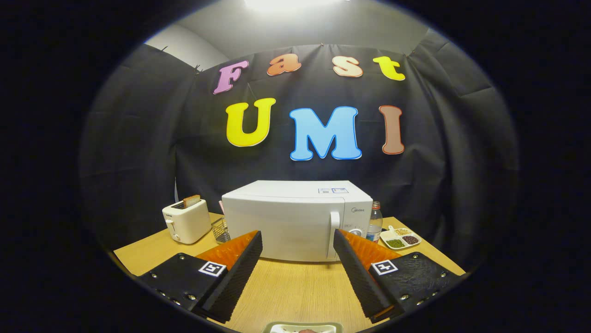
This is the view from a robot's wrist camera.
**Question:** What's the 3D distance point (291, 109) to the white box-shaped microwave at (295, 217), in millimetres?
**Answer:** 623 mm

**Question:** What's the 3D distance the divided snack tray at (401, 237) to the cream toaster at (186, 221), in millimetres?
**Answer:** 807 mm

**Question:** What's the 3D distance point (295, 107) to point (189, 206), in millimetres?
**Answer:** 724 mm

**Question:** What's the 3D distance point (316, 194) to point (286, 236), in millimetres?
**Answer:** 145 mm

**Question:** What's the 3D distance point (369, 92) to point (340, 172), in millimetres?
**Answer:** 529 mm

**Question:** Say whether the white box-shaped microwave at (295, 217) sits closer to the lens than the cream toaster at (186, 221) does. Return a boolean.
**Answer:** true

